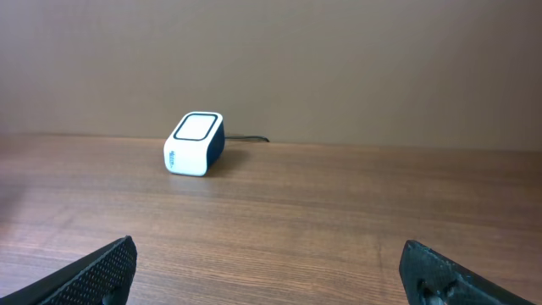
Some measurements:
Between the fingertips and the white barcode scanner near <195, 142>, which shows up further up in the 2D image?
The white barcode scanner near <195, 142>.
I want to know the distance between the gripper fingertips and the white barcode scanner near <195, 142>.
Approx. 17.0 in.
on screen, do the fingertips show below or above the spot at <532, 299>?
Above.
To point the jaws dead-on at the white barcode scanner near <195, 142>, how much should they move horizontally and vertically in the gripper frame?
Left 5.4 in and down 4.8 in.
